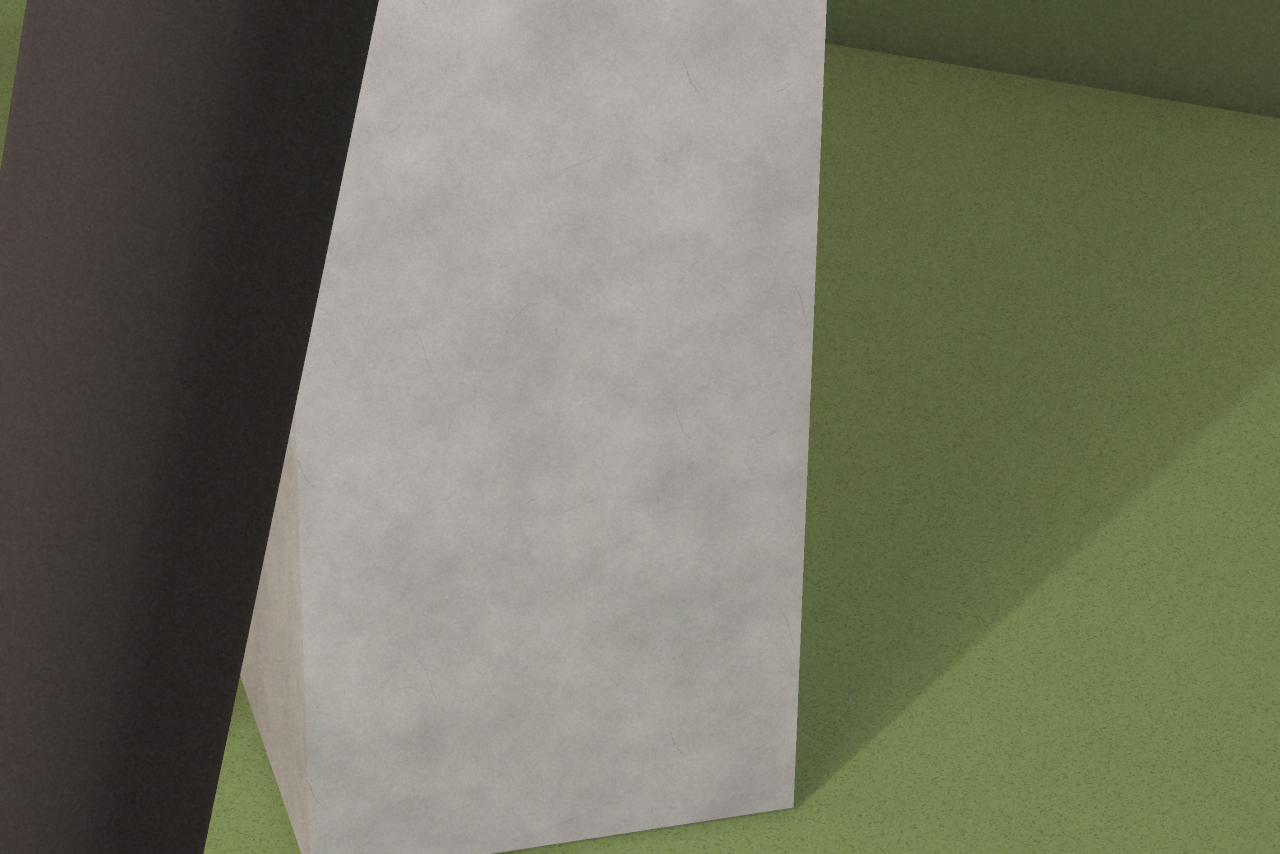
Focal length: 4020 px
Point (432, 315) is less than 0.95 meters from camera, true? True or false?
False.
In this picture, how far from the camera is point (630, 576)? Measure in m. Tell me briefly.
About 2.45 meters from the camera.
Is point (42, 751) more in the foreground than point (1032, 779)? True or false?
True.
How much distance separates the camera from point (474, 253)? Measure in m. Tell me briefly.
That's 2.31 meters.
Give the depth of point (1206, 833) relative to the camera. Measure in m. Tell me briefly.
Close to 2.56 meters.
